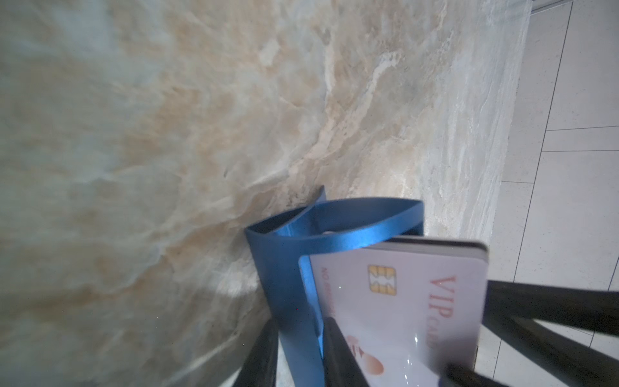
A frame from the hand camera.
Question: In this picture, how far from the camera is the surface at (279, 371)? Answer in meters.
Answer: Approximately 0.100 meters

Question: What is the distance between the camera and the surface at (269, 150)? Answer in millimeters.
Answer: Approximately 81 millimeters

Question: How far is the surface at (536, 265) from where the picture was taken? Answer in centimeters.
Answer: Approximately 49.5 centimeters

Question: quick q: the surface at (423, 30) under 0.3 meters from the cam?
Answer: Yes

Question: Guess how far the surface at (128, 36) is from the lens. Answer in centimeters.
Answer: Approximately 5.2 centimeters

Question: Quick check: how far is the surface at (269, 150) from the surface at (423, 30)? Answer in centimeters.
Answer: Approximately 14.6 centimeters

